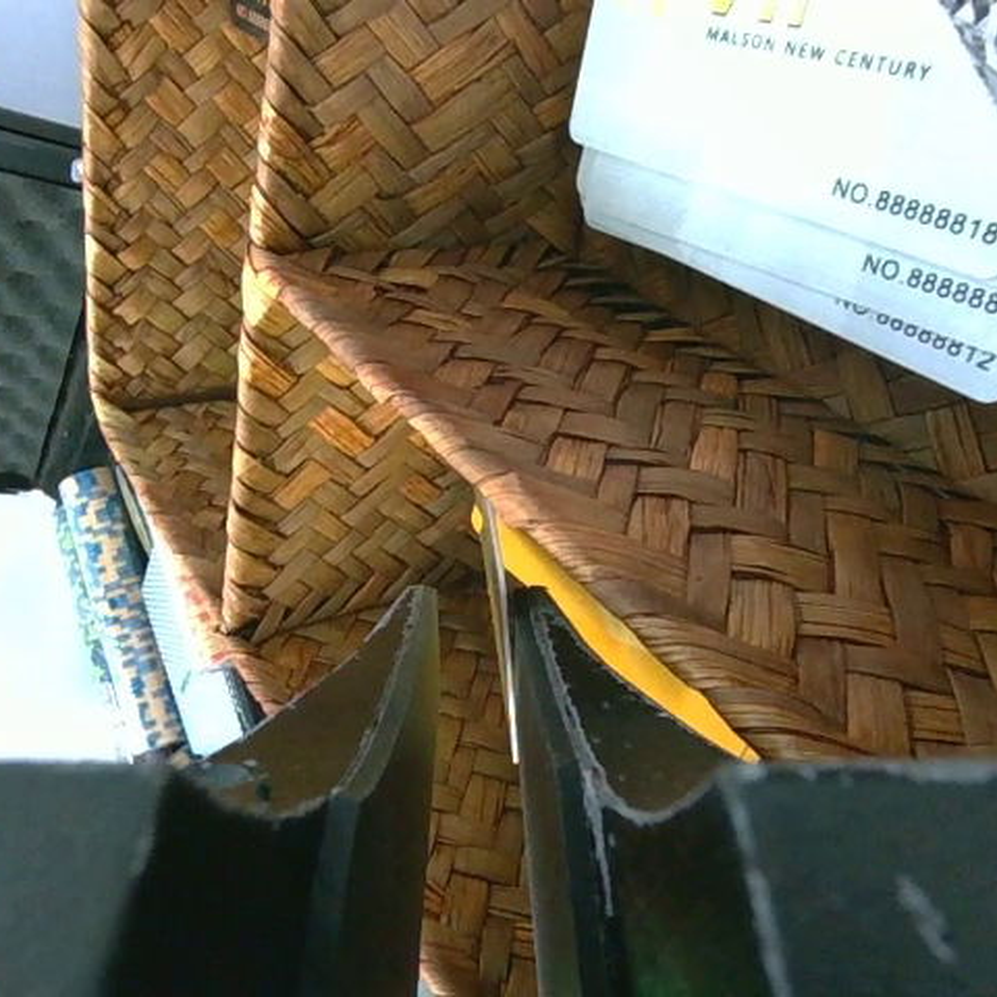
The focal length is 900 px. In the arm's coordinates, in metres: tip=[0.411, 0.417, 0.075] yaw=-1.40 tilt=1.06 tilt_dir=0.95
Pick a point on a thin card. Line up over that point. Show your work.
Thin card: pixel (875, 115)
Where the gripper would land: (705, 546)
Gap right in the picture ≈ 0.044 m
Gap up in the picture ≈ 0.074 m
Picture right, in the arm's axes = (cos(yaw), sin(yaw)) = (cos(-1.40), sin(-1.40)) = (0.170, -0.985)
Picture up, in the arm's axes = (-sin(yaw), cos(yaw)) = (0.985, 0.170)
Move = gap right × picture right + gap up × picture up = 0.044 × (0.170, -0.985) + 0.074 × (0.985, 0.170) = (0.080, -0.031) m
Target = tip + move = (0.411, 0.417) + (0.080, -0.031) = (0.491, 0.386) m
Distance to move = √(0.080² + (-0.031)²) = 0.086 m
Lined up to begin with (within 0.02 m)? 0.086 ≥ 0.02, so no
